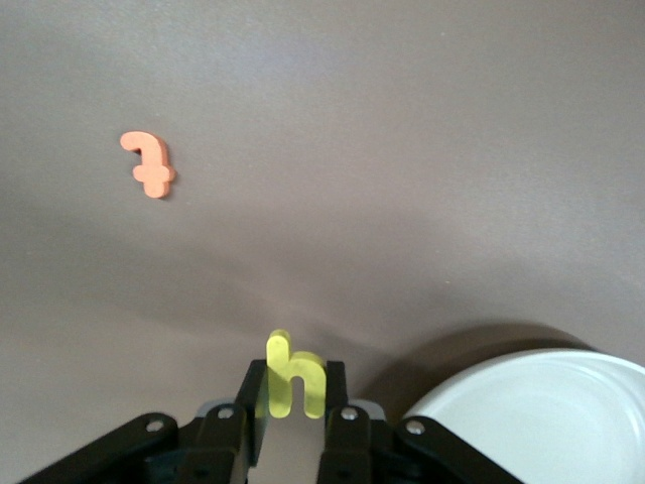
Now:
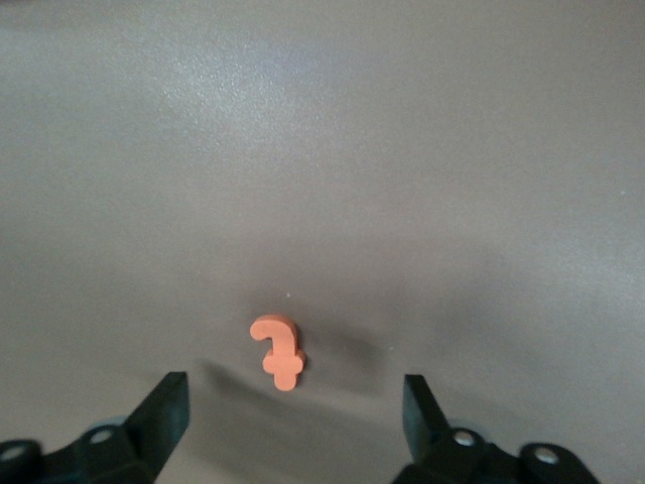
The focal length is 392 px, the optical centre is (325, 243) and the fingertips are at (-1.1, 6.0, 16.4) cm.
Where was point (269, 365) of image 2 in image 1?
[139, 174]
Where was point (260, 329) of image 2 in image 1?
[130, 140]
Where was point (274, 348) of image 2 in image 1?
[143, 158]
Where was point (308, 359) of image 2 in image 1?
[178, 175]
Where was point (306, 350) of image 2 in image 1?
[176, 167]
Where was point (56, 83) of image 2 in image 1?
out of view
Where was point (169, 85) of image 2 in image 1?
out of view
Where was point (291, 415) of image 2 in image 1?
[159, 221]
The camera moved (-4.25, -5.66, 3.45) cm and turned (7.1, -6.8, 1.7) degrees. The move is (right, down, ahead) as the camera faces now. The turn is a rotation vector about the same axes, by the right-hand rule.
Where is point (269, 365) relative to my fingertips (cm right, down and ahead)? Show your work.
Same point in image 1: (139, 174)
Lens distortion: small
With the camera's turn undone = (139, 174) rotated by (-7.1, 6.8, -1.7) degrees = (194, 230)
Parallax in y = 230 - 365 = -135 px
Pixels from centre = 230 - 243 = -13 px
Depth = (focal length · move down - pixels from centre · move ahead) / parallax = (392 · (-5.66) - (-13) · 3.45) / (-135) = (-2218.72 - (-44.85)) / (-135) = -2173.87 / (-135) = 16.1 cm
Right of the camera = (x - centre x) · depth / focal length = (269 - 325) · 16.1 / 392 = -2.3 cm
Down from the camera = (y - centre y) · depth / focal length = (365 - 243) · 16.1 / 392 = 5.0 cm
Offset = (right, down, depth) - fingertips = (-2.3, 5.0, 16.1) - (-1.1, 6.0, 16.4) = (-1.2, -1.0, -0.3) cm
Between the fingers? yes
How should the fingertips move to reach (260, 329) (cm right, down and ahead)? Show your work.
Same point in image 1: (130, 140)
Lens distortion: small
With the camera's turn undone = (130, 140) rotated by (-7.1, 6.8, -1.7) degrees = (187, 199)
Parallax in y = 199 - 329 = -130 px
Pixels from centre = 199 - 243 = -44 px
Depth = (focal length · move down - pixels from centre · move ahead) / parallax = (392 · (-5.66) - (-44) · 3.45) / (-130) = (-2218.72 - (-151.8)) / (-130) = -2066.92 / (-130) = 15.9 cm
Right of the camera = (x - centre x) · depth / focal length = (260 - 325) · 15.9 / 392 = -2.6 cm
Down from the camera = (y - centre y) · depth / focal length = (329 - 243) · 15.9 / 392 = 3.5 cm
Offset = (right, down, depth) - fingertips = (-2.6, 3.5, 15.9) - (-1.1, 6.0, 16.4) = (-1.5, -2.5, -0.5) cm
Between the fingers? no
